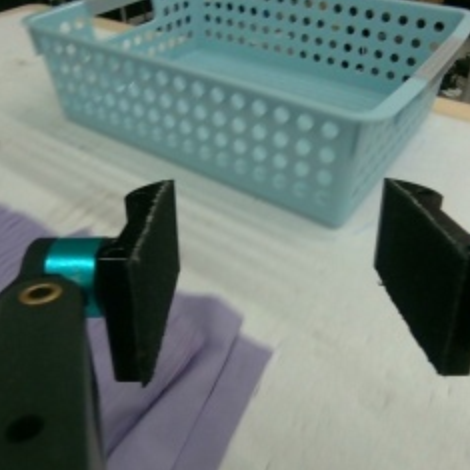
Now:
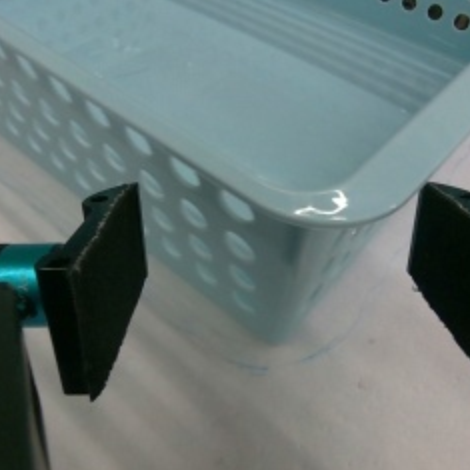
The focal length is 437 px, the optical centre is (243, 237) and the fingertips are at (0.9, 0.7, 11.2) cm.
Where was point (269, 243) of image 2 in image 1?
[340, 150]
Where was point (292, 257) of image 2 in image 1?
[354, 151]
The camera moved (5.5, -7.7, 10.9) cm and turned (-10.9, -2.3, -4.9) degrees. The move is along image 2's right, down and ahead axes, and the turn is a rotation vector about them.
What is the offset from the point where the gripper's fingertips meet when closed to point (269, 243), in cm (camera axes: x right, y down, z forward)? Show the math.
Match in image 1: (340, 150)
Lens distortion: small
Without the rotation = (340, 150) rotated by (10.9, 2.3, 4.9) degrees = (376, 68)
Disparity in y = 68 - 243 = -175 px
Pixels from centre = 68 - 237 = -169 px
Depth = (focal length * move down - pixels from centre * move ahead) / disparity = (437 * (-7.7) - (-169) * 10.9) / (-175) = (-3364.9 - (-1842.1)) / (-175) = -1522.8 / (-175) = 8.7 cm
Right of the camera = (x - centre x) * depth / focal length = (269 - 243) * 8.7 / 437 = 0.5 cm
Down from the camera = (y - centre y) * depth / focal length = (243 - 237) * 8.7 / 437 = 0.1 cm
From the fingertips = (right, down, depth) - fingertips = (0.5, 0.1, 8.7) - (0.9, 0.7, 11.2) = (-0.4, -0.6, -2.5) cm
Is that point where the fingertips would close? maybe
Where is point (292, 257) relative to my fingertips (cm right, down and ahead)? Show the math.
Match in image 1: (354, 151)
Lens distortion: small
Without the rotation = (354, 151) rotated by (10.9, 2.3, 4.9) degrees = (391, 70)
Disparity in y = 70 - 257 = -187 px
Pixels from centre = 70 - 237 = -167 px
Depth = (focal length * move down - pixels from centre * move ahead) / disparity = (437 * (-7.7) - (-167) * 10.9) / (-187) = (-3364.9 - (-1820.3)) / (-187) = -1544.6 / (-187) = 8.3 cm
Right of the camera = (x - centre x) * depth / focal length = (292 - 243) * 8.3 / 437 = 0.9 cm
Down from the camera = (y - centre y) * depth / focal length = (257 - 237) * 8.3 / 437 = 0.4 cm
From the fingertips = (right, down, depth) - fingertips = (0.9, 0.4, 8.3) - (0.9, 0.7, 11.2) = (0.0, -0.3, -2.9) cm
Is that point where the fingertips would close? maybe
